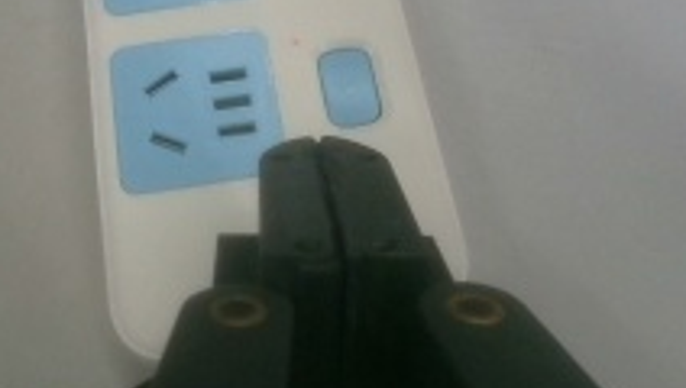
1. How far does the camera sit from the blue switch @ (347, 85)? Report lengths in centimeters. Digits only.
15.0
2. How far does the camera sit from the point at (43, 95)? Report lengths in centimeters. Digits only.
17.2
3. How far does the camera sit from the point at (43, 205)? Report lengths in centimeters. Digits only.
16.4
4. How far does the camera sit from the point at (85, 108)? Report lengths in centimeters. Digits only.
17.3
5. How far does the camera sit from the point at (286, 295)? Report lengths in centimeters. Digits only.
8.0
6. How far does the camera sit from the point at (43, 257)? Report lengths in centimeters. Digits only.
16.1
7. Camera-to-point at (383, 75) range? Report lengths in centimeters. Digits only.
15.3
8. depth from camera for the point at (118, 111)
Report lengths in centimeters. Digits only.
14.2
